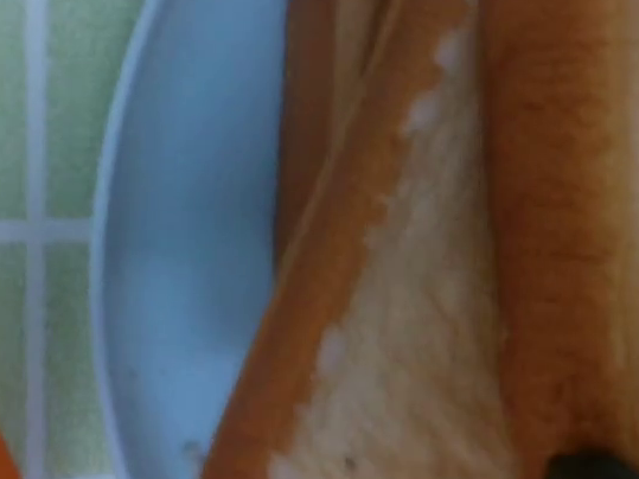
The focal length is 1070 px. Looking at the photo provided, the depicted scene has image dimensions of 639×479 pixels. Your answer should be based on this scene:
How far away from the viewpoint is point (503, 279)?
0.412 ft

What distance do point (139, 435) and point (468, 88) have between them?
2.63 inches

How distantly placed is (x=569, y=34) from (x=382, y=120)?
23 mm

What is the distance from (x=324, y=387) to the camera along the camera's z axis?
0.124 metres

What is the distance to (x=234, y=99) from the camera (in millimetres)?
163

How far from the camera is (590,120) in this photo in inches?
4.48

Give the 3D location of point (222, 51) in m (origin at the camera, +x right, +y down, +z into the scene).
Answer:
(-0.015, -0.028, 0.161)

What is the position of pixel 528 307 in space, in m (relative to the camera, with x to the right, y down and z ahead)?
(0.023, 0.008, 0.121)

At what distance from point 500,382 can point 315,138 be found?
1.92 inches

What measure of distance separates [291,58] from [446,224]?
0.051 metres

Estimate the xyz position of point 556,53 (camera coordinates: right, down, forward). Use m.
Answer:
(0.025, -0.019, 0.116)

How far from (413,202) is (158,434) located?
2.18 inches

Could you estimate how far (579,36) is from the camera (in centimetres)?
11.4

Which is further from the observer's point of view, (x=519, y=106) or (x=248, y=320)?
(x=248, y=320)

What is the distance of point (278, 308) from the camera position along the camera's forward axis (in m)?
0.132

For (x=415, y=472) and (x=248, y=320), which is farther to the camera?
(x=248, y=320)

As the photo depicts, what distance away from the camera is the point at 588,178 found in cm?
11.4

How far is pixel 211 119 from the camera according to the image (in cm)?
16.1

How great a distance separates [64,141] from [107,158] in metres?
0.018

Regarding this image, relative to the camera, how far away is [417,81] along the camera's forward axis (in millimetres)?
126

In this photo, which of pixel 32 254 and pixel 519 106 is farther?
pixel 32 254
